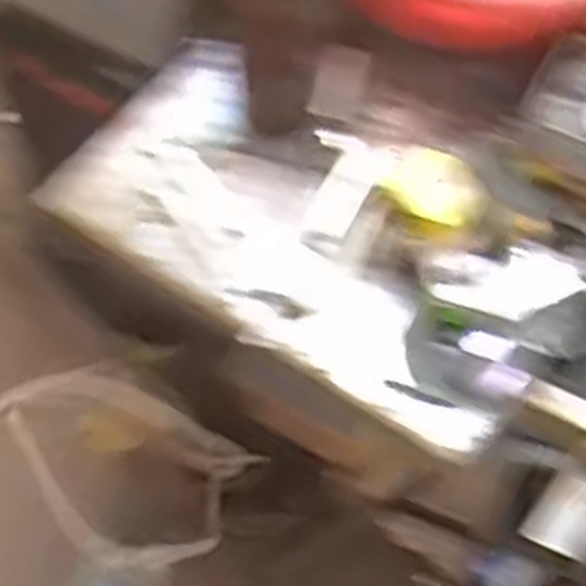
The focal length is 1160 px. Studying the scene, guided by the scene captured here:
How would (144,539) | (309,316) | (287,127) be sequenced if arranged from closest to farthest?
1. (309,316)
2. (287,127)
3. (144,539)

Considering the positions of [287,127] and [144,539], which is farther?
[144,539]

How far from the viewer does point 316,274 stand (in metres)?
0.958

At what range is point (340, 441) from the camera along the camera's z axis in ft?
4.472

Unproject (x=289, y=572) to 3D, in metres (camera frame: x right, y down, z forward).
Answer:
(-0.005, 0.349, 1.432)

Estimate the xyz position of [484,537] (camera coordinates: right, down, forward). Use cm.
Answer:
(22.8, 29.2, 135.1)

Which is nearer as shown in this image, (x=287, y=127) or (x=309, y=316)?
(x=309, y=316)

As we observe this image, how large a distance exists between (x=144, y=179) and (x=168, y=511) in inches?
17.68

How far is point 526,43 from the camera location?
1005mm

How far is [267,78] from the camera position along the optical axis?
99.5 cm

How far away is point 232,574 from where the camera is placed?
4.679 feet

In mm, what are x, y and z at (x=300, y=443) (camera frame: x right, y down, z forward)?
(9, 181, 1381)

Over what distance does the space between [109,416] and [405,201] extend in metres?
0.468

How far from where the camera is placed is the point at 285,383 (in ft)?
4.508

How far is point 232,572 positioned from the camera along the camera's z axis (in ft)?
4.677

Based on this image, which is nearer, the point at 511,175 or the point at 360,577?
the point at 511,175

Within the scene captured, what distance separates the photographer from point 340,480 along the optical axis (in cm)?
138.3

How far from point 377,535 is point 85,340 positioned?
622 millimetres

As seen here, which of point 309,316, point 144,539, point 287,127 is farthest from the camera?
point 144,539

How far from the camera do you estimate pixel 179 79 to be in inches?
42.40

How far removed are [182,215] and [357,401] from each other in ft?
0.736

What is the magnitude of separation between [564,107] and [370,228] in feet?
0.637

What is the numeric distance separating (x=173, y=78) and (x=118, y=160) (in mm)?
102
